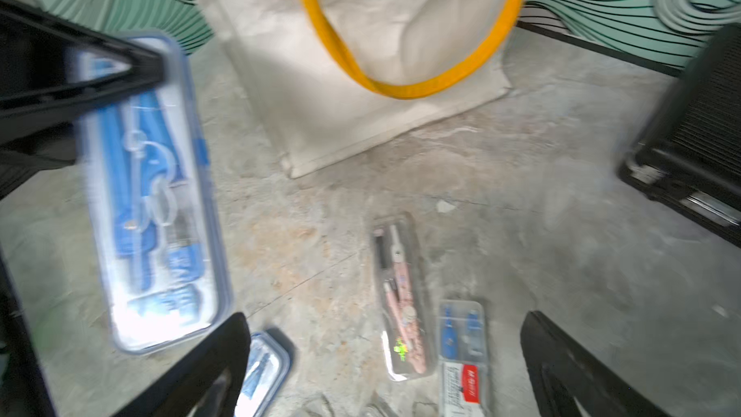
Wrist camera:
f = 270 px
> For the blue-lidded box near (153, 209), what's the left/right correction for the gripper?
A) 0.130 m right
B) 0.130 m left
B)
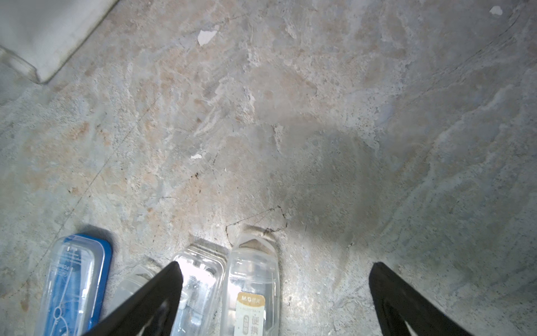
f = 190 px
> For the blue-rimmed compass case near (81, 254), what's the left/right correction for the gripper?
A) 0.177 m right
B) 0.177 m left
B)
